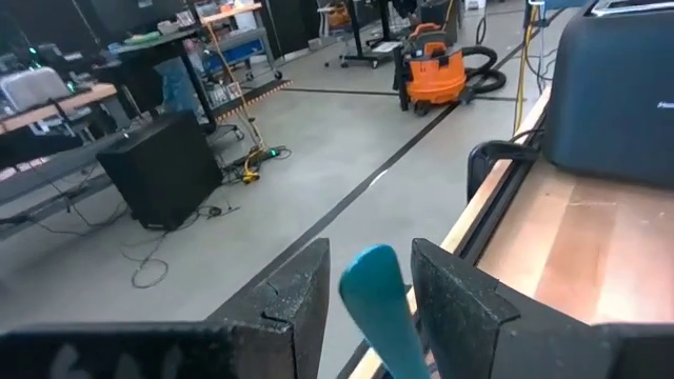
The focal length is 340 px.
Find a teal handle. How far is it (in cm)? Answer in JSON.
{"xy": [371, 282], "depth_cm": 9.5}
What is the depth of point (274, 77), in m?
4.514
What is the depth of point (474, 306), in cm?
6.5
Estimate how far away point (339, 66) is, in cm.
442.1
